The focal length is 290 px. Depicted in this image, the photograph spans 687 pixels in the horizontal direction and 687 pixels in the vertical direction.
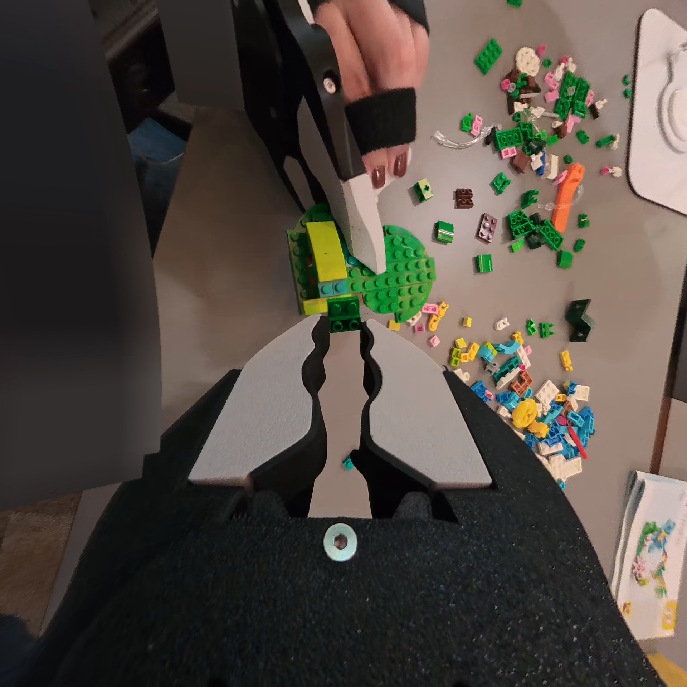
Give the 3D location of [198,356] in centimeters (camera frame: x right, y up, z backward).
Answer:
(-10.2, -0.9, -20.3)

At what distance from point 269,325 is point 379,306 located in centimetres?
8.6

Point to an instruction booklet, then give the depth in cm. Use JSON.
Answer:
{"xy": [653, 558], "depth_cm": 36.0}

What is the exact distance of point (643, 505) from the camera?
34.3cm

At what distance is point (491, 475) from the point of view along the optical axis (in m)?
0.06

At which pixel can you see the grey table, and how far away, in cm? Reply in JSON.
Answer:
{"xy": [231, 208], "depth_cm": 20.8}

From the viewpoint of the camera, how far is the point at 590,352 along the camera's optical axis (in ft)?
1.07

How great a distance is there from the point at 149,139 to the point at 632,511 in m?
0.68

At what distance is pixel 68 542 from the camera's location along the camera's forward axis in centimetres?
18.1

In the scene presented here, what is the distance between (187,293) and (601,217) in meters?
0.44

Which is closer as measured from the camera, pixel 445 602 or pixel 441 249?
pixel 445 602

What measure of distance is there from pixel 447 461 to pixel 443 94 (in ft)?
1.07

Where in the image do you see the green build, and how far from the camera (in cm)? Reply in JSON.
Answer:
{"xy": [374, 279], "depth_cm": 18.2}

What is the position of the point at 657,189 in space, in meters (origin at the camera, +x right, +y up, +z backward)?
(0.384, 0.189, -0.353)

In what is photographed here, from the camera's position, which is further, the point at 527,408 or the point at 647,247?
the point at 647,247

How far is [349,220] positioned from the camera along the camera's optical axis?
0.506 ft

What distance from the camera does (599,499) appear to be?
335 millimetres

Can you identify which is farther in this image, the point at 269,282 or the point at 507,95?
the point at 507,95

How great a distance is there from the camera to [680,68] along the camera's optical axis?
1.172 ft

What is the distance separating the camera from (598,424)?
1.091ft

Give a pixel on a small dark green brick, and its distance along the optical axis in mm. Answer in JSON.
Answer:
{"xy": [345, 315], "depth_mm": 142}
